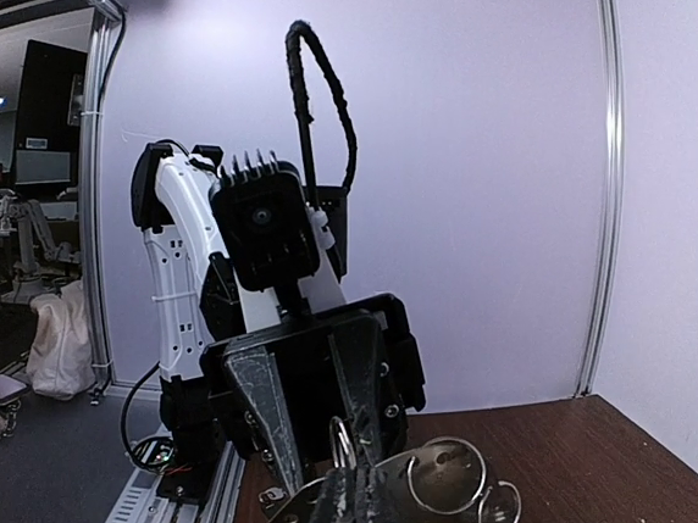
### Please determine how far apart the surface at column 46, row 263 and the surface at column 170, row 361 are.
My estimate is 38.3 in.

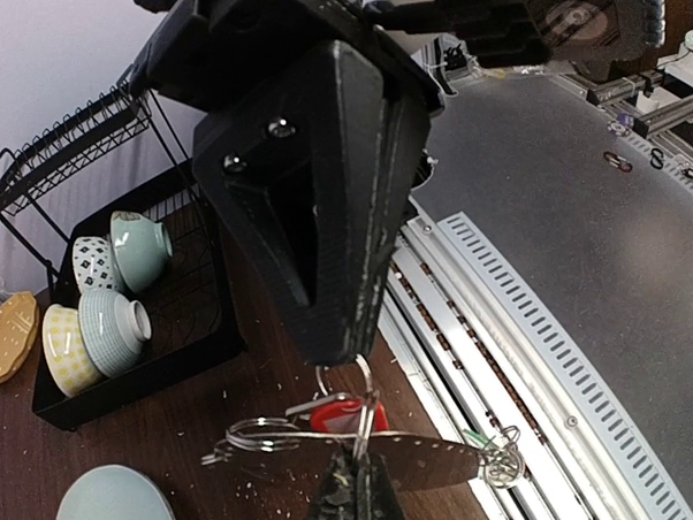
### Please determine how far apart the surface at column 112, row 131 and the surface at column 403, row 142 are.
My estimate is 15.7 in.

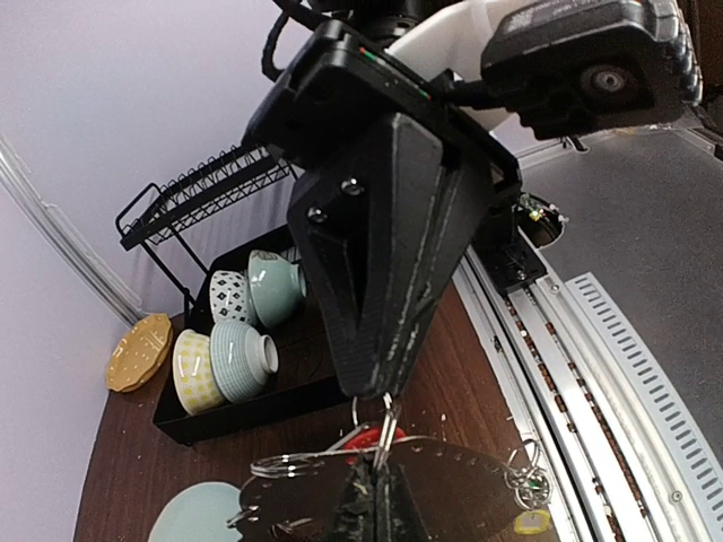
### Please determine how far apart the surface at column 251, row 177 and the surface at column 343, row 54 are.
My estimate is 14.6 in.

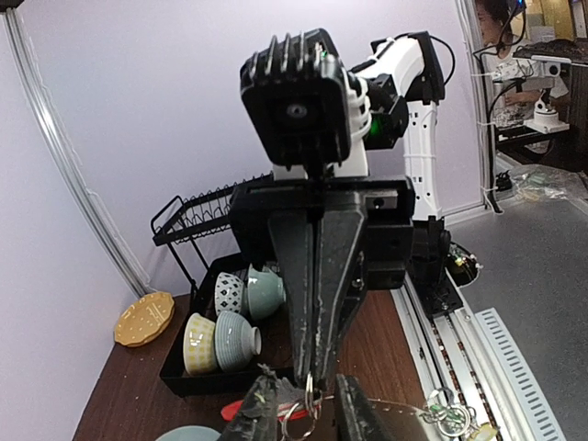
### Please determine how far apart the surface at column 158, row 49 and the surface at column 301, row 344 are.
My estimate is 27.1 in.

